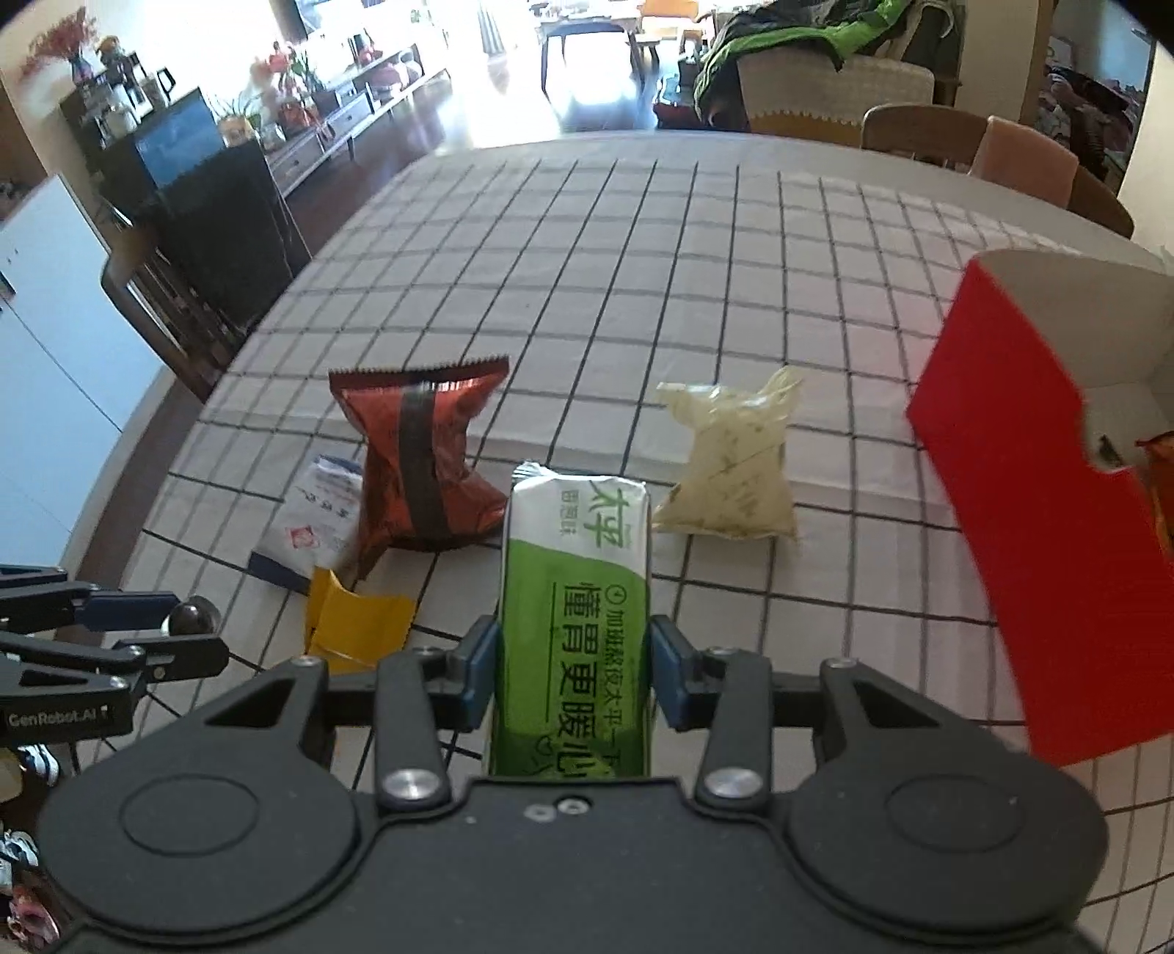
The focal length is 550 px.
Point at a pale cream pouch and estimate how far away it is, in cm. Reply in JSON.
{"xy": [734, 470], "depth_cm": 21.1}
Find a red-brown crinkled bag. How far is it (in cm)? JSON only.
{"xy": [423, 459], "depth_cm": 22.4}
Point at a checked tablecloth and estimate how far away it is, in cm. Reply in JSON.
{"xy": [661, 243], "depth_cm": 36.2}
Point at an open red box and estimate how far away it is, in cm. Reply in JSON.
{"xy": [1043, 514], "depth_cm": 15.8}
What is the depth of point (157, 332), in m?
0.719
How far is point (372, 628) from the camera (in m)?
0.224
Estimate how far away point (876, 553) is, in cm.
22.5
